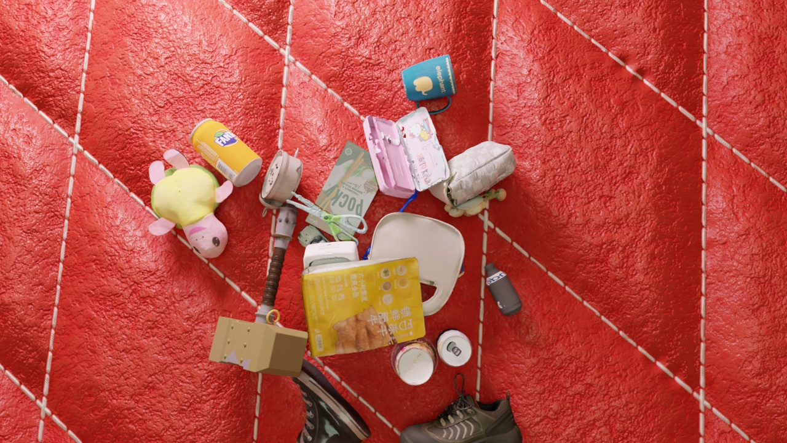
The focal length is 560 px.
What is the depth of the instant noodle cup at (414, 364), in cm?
110.2
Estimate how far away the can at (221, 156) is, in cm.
117.3
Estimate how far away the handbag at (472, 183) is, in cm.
113.5
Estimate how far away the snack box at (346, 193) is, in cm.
116.2
